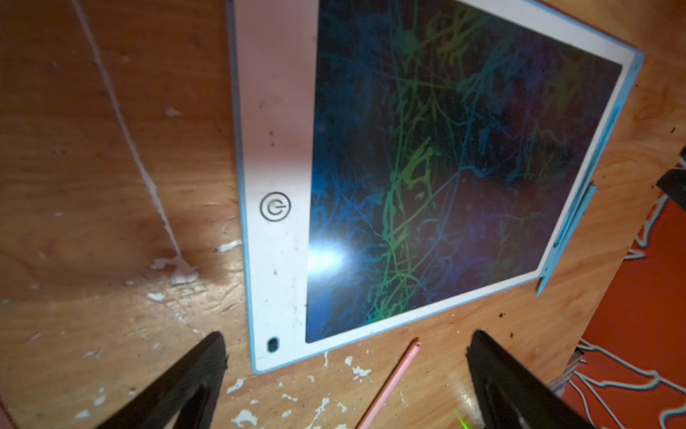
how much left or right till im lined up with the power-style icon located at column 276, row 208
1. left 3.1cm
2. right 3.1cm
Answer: 1.
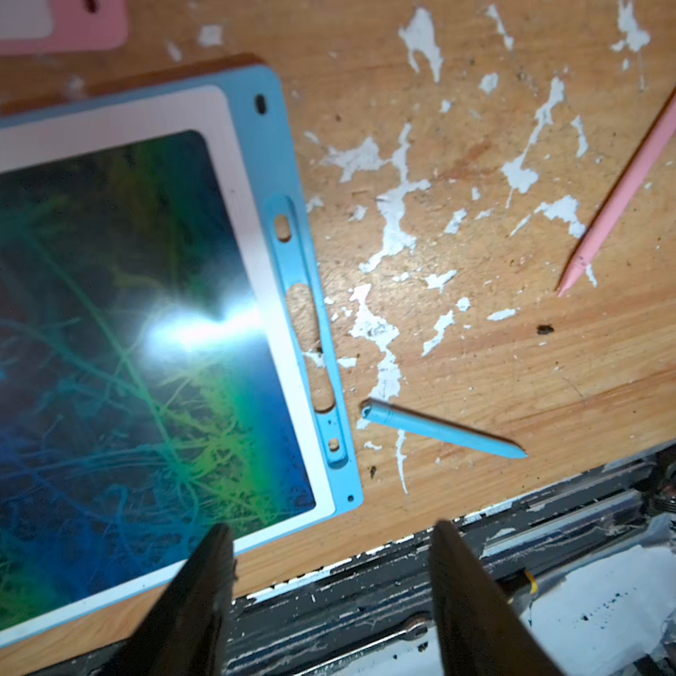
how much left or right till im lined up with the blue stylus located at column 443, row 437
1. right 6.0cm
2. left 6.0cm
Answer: 1.
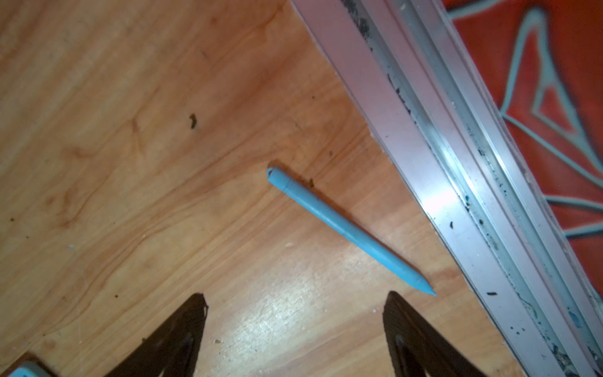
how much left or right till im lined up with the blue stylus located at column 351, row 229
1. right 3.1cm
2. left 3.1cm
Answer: 1.
